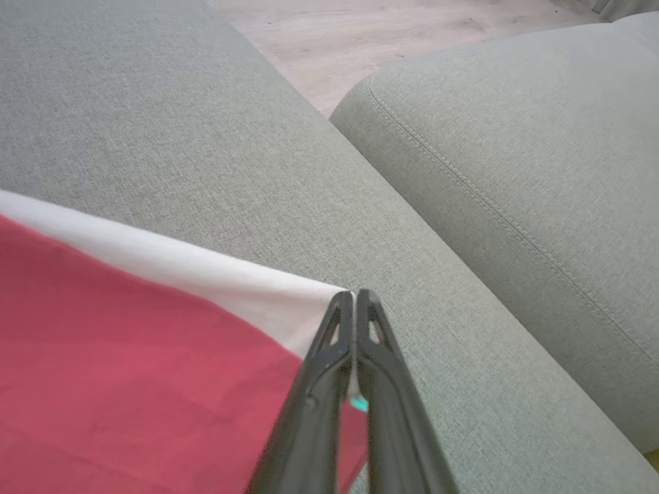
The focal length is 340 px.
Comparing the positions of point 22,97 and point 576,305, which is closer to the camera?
point 22,97

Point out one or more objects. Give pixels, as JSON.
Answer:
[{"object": "garment", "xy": [82, 356]}]

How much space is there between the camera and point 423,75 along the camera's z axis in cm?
46.1

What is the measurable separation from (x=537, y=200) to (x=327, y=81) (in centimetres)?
89.6

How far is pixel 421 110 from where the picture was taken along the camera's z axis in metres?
0.421

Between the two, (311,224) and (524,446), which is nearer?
(524,446)

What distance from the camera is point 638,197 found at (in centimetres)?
39.3

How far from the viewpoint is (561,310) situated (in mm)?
327

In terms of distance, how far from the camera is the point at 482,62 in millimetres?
523

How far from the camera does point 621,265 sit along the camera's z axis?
32.9 cm

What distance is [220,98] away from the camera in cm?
30.1

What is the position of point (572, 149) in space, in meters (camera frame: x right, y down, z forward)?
(0.309, -0.124, 0.417)

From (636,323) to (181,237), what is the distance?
0.409 m

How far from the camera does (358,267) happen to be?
221mm

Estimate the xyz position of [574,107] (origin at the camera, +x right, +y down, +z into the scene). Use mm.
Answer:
(370, -212, 498)

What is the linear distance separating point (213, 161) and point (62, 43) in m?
0.188

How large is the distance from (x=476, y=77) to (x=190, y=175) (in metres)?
0.439
